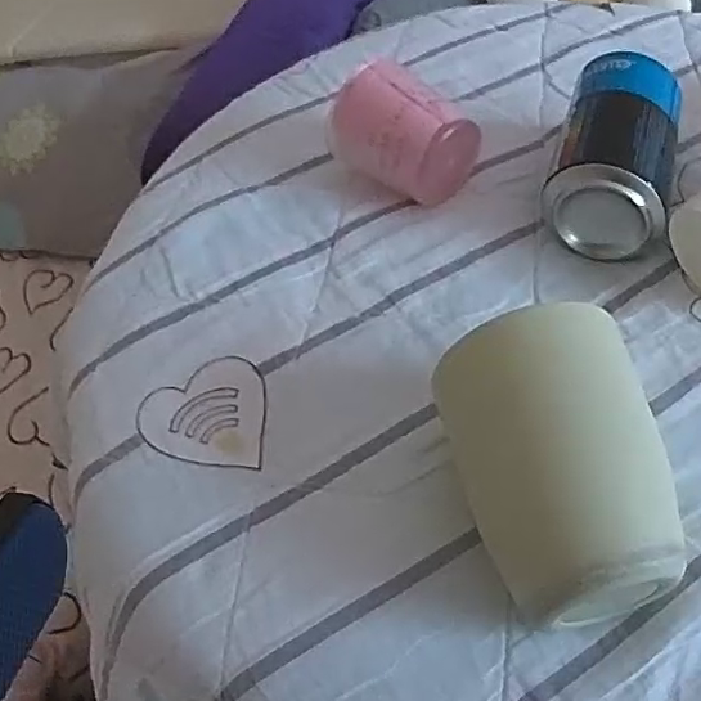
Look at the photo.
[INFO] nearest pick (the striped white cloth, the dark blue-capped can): the striped white cloth
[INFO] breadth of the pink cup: 5.8 cm
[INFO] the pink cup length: 8.6 cm
